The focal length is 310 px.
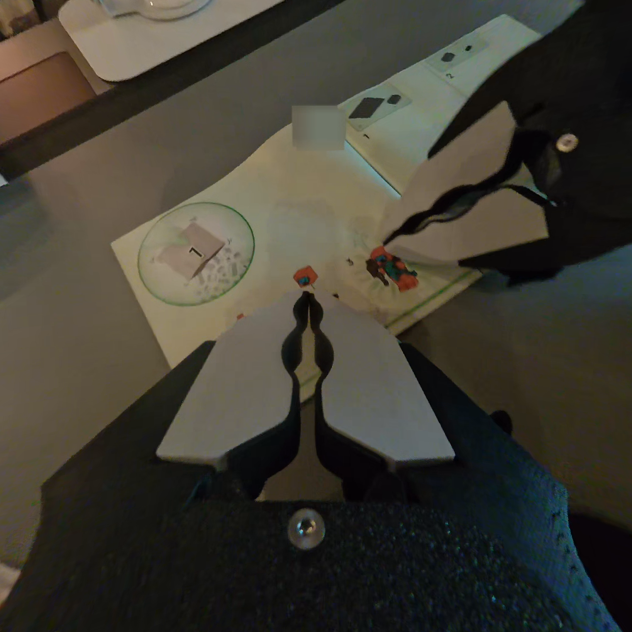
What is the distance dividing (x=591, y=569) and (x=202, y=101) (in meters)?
0.397

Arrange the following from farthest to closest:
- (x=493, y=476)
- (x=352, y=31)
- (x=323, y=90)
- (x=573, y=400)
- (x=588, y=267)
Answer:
1. (x=352, y=31)
2. (x=323, y=90)
3. (x=588, y=267)
4. (x=573, y=400)
5. (x=493, y=476)

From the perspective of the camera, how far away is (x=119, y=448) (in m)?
0.064

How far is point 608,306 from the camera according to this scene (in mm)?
189

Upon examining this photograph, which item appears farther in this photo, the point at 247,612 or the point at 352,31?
the point at 352,31

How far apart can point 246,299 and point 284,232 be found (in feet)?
0.185

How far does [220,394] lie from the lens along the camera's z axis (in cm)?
7.7

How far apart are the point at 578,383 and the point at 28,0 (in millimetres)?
2843

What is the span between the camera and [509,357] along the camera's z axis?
183 mm

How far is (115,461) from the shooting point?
0.061m

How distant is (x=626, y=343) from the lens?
18.1 cm

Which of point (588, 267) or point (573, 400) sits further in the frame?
point (588, 267)

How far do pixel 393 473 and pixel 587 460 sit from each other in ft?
0.545

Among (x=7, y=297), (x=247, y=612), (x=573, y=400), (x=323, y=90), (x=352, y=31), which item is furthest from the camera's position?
(x=352, y=31)

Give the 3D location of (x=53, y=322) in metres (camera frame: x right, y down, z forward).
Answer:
(-0.180, 0.004, 0.211)

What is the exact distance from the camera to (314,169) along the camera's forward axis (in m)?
0.237

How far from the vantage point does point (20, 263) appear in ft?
0.750

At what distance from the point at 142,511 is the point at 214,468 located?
0.044 feet

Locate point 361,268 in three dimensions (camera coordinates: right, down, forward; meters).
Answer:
(0.030, -0.032, 0.209)

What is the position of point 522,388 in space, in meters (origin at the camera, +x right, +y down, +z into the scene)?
(0.116, 0.041, 0.177)

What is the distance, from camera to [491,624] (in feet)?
0.134

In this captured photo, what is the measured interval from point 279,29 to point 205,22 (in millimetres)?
76

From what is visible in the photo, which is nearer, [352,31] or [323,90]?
[323,90]
